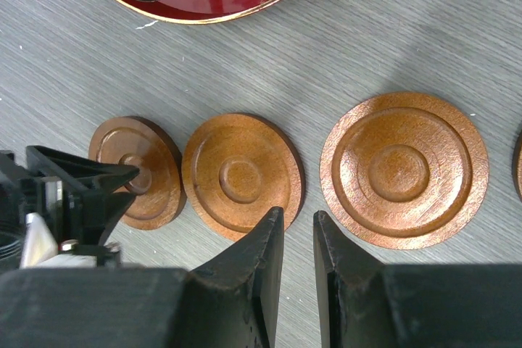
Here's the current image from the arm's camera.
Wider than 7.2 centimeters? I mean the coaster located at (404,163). Yes.
